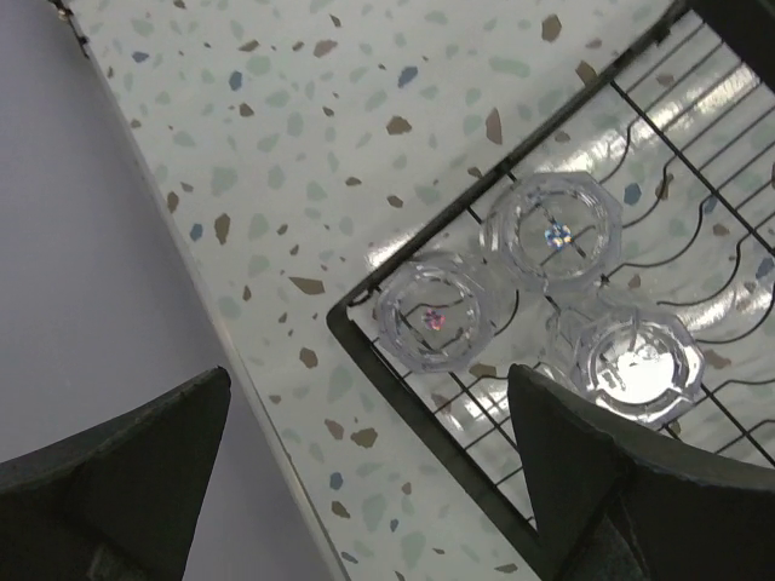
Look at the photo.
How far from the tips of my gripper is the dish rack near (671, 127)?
About 31.1 cm straight-line.
